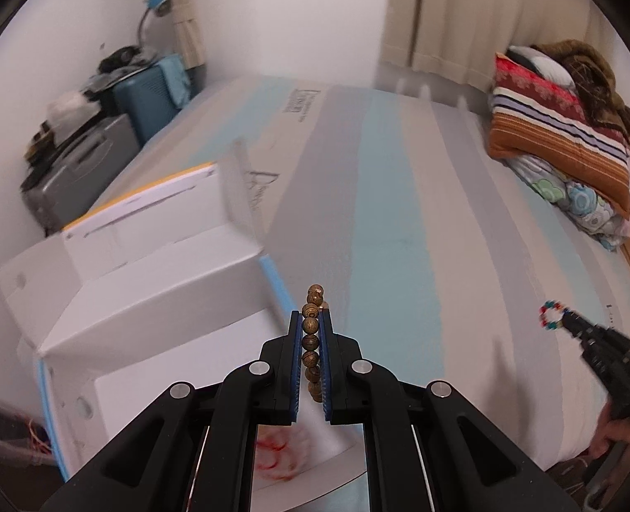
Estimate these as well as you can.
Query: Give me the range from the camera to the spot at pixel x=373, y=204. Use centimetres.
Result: Approx. 50.9 centimetres
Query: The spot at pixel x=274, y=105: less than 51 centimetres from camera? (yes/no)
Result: No
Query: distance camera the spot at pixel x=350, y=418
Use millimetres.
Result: Approx. 63 millimetres
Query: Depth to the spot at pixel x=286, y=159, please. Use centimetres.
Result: Approx. 60.8 centimetres
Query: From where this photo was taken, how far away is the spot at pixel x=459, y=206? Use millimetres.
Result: Approx. 534 millimetres
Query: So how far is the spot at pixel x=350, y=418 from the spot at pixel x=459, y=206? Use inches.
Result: Approx. 23.7 inches
